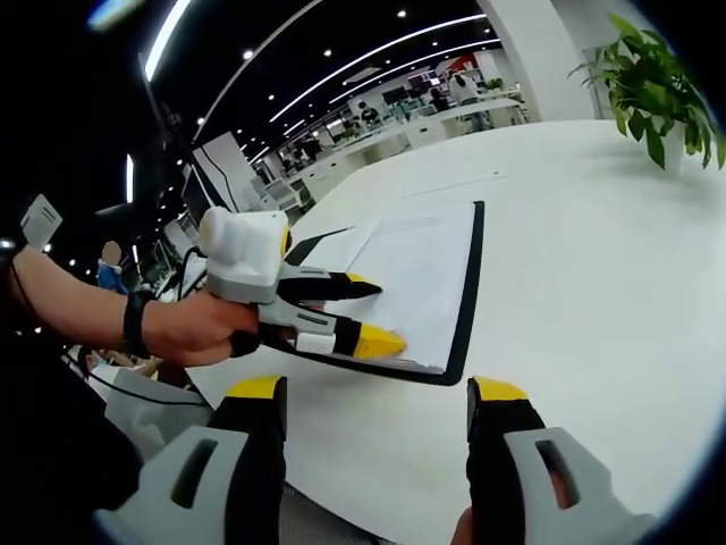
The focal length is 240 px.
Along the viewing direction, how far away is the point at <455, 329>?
21.6 cm.
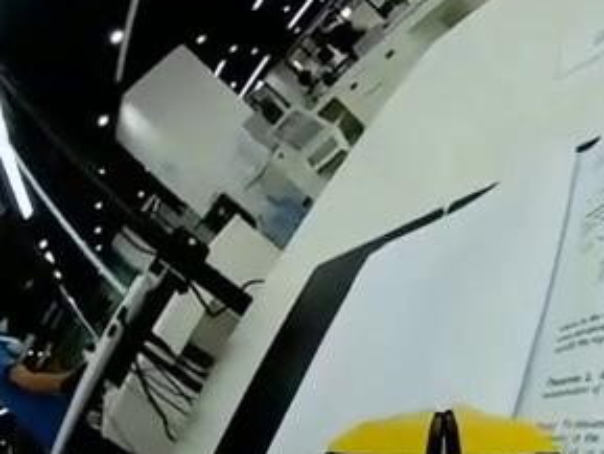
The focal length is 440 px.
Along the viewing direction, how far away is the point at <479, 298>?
17.2 cm.
